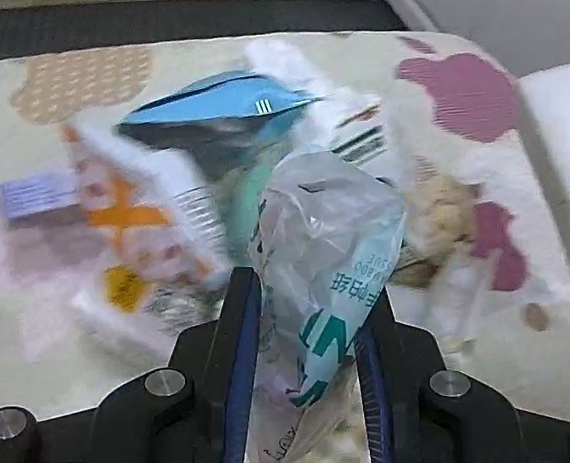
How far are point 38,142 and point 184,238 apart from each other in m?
0.188

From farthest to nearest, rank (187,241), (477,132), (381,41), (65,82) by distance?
(381,41) > (477,132) > (65,82) > (187,241)

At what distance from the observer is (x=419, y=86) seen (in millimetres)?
421

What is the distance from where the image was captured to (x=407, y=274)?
285 mm

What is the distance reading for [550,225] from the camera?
0.349 metres

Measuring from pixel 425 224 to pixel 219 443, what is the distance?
0.226 metres

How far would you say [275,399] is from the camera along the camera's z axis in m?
0.111

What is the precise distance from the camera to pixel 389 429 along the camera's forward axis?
7.8 cm

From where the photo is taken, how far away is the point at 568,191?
5.80 inches

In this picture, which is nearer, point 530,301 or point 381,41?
point 530,301

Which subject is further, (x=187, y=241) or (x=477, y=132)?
(x=477, y=132)

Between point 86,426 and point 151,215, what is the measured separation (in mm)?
121

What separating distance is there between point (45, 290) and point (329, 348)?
0.209 m

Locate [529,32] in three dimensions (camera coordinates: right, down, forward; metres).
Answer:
(0.501, -0.395, 0.927)

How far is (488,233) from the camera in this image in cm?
33.4

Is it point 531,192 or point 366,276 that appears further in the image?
point 531,192

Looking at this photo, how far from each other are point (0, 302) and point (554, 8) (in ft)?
3.326

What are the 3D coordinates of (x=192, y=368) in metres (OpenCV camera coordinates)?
(-0.016, 0.025, 0.090)

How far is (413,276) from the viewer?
0.937 feet

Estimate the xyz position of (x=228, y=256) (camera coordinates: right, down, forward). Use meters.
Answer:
(-0.020, 0.009, 0.184)

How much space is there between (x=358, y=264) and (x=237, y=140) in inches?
6.52

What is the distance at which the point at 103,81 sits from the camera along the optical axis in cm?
35.5

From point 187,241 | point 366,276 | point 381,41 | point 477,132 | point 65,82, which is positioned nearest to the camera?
point 366,276
